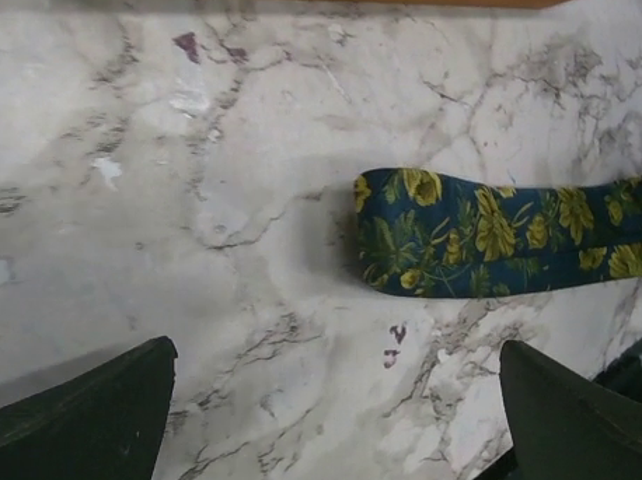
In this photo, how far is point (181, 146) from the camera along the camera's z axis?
0.566 feet

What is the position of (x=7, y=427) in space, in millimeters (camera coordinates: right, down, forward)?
(-50, 30, 88)

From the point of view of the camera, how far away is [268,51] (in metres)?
0.192

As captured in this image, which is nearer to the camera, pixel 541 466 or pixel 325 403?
pixel 541 466

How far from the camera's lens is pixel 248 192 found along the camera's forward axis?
18.7cm

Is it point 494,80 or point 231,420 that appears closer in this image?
point 231,420

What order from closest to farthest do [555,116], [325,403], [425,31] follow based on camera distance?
[325,403], [425,31], [555,116]

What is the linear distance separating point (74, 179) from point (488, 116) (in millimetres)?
198

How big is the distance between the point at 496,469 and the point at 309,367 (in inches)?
6.02

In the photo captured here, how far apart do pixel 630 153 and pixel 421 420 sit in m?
0.272

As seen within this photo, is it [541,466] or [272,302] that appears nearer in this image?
[541,466]

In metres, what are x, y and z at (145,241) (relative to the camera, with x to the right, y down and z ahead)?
(-0.051, 0.001, 0.165)

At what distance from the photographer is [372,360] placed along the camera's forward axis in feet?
0.733

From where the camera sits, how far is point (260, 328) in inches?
7.46

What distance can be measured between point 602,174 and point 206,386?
0.997ft

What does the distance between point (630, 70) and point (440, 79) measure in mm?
220

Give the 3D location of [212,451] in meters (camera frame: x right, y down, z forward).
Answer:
(-0.036, 0.069, 0.178)

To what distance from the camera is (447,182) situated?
21.7cm

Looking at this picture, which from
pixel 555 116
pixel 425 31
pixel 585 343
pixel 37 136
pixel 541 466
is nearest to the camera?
pixel 541 466

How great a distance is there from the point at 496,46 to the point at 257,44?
14.5cm

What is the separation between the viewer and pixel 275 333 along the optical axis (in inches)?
7.63

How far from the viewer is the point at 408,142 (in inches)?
9.33

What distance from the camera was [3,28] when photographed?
14.4 centimetres
